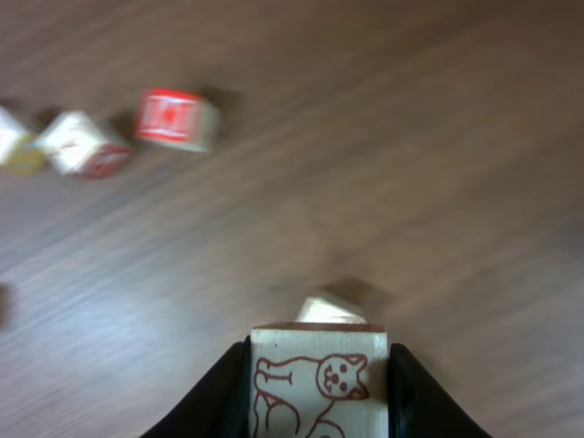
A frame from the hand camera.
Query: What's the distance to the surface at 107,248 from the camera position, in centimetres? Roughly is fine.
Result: approximately 28 cm
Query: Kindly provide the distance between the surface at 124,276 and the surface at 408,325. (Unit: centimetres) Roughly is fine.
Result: approximately 19 cm
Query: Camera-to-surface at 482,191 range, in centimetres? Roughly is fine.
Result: approximately 24 cm
